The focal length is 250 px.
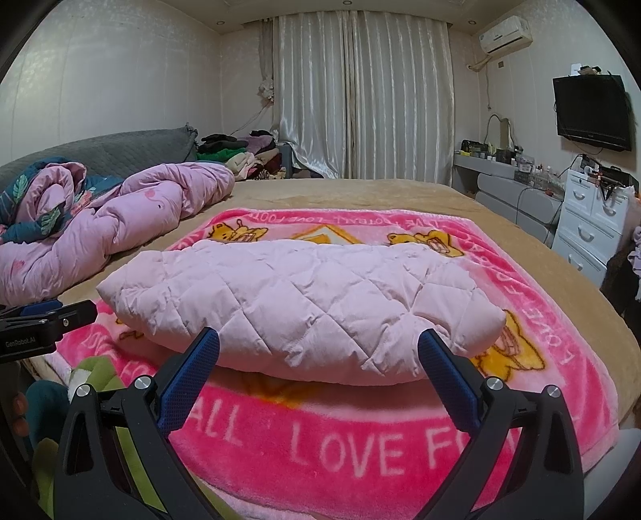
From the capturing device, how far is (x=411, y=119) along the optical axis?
94.99 inches

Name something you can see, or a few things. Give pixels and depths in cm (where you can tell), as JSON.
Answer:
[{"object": "pale pink quilted padded jacket", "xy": [304, 304], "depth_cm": 27.9}, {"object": "crumpled pink duvet", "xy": [120, 224], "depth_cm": 68.2}, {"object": "tan bed cover", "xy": [352, 192]}]

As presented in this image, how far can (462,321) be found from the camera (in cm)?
22.7

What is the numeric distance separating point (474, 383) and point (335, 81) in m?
3.10

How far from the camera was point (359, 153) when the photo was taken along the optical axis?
104.99 inches

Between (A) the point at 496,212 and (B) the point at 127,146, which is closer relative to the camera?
(B) the point at 127,146

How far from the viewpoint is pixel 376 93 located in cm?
230.9

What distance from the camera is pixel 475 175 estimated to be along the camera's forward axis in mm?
2309

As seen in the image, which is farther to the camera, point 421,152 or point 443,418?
point 421,152

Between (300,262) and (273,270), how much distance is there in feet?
0.14

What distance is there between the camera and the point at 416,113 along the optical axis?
2.37 metres

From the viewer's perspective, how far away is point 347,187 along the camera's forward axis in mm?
1478

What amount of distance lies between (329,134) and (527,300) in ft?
8.95

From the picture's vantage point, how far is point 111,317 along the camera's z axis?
0.39 meters

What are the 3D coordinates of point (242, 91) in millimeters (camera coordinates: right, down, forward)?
(-992, -2242, 2501)

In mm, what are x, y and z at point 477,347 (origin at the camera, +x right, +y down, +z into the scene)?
(171, 89, 213)

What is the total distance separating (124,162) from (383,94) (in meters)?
2.69

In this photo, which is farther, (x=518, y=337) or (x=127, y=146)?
(x=127, y=146)
